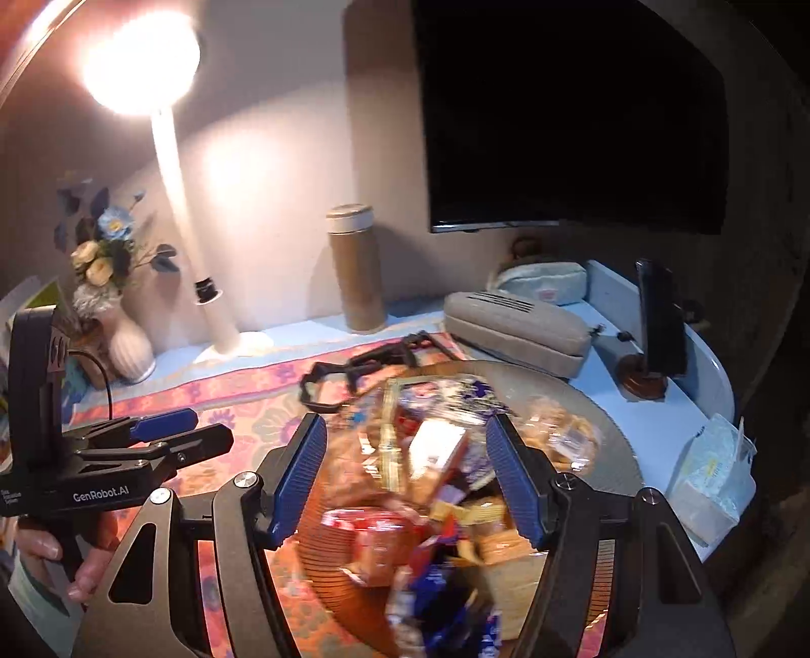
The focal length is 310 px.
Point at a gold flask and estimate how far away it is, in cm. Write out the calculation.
Position in the image: (357, 269)
Edge pixels: (335, 272), (380, 265)
Apparent span = sqrt((380 - 335)**2 + (272 - 265)**2) = 46 px
True span ~ 6.7 cm
Depth = focal length * true span / apparent span = 310 * 6.7 / 46 = 45.2 cm
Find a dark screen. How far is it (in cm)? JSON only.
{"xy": [572, 112], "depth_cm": 31.8}
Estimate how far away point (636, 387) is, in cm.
33.6
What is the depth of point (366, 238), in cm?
42.2
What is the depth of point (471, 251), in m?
0.546
